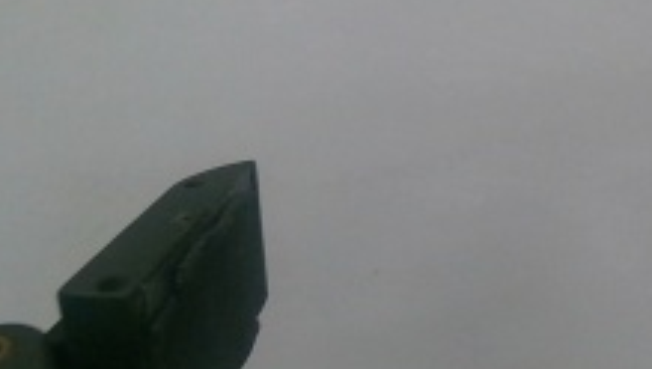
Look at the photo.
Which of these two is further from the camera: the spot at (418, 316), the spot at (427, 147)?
The spot at (427, 147).

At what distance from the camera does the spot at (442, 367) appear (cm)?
~14.6 centimeters.

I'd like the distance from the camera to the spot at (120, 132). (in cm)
~21.0 centimeters.

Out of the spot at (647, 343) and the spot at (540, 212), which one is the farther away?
The spot at (540, 212).

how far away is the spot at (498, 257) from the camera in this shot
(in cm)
~15.9 centimeters.

